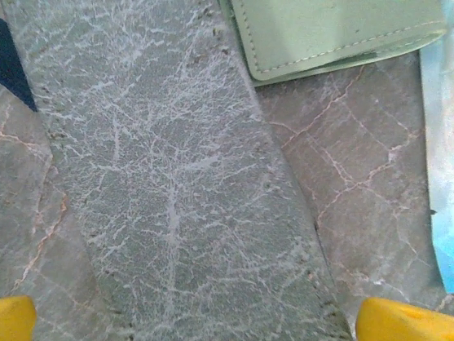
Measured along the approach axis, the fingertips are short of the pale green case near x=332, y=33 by 6.1 cm.
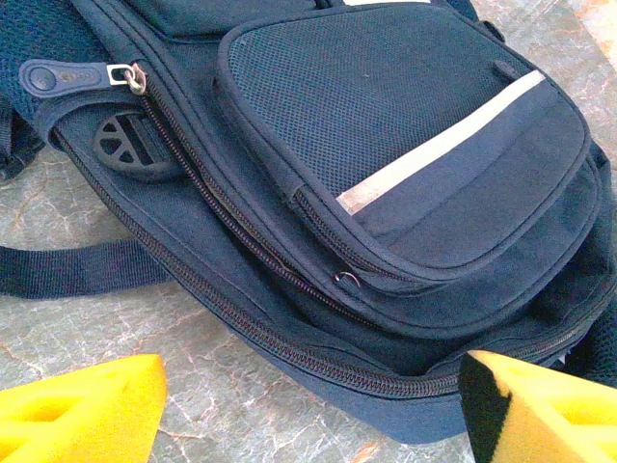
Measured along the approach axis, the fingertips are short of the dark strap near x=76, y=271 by 8.5 cm.
